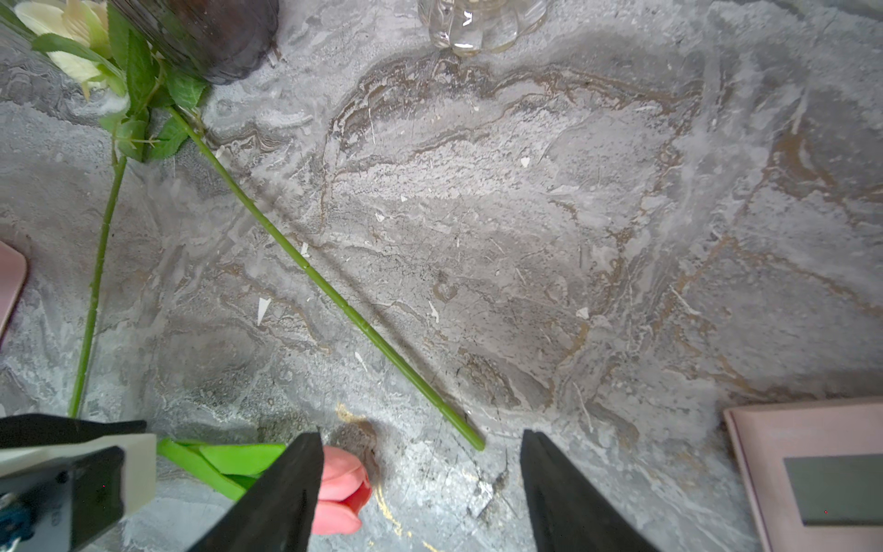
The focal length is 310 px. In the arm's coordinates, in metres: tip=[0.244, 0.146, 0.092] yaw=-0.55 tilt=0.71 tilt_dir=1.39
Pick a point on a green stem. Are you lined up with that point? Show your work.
Green stem: pixel (271, 228)
Where the gripper would land if lowered straight down: (468, 397)
Offset right in the picture: about -0.123 m
Offset up in the picture: about 0.095 m
Picture right, in the arm's axes = (cos(yaw), sin(yaw)) = (cos(-0.55), sin(-0.55)) = (0.853, -0.523)
Picture up, in the arm's axes = (-sin(yaw), cos(yaw)) = (0.523, 0.853)
Move = offset right * picture right + offset up * picture up = -0.123 * (0.853, -0.523) + 0.095 * (0.523, 0.853) = (-0.055, 0.145) m
Target = tip + move = (0.244, 0.146) + (-0.055, 0.145) = (0.189, 0.291) m
Distance to move = sqrt((-0.055)^2 + 0.145^2) = 0.155 m
Lined up (within 0.02 m)? 0.155 >= 0.02, so no
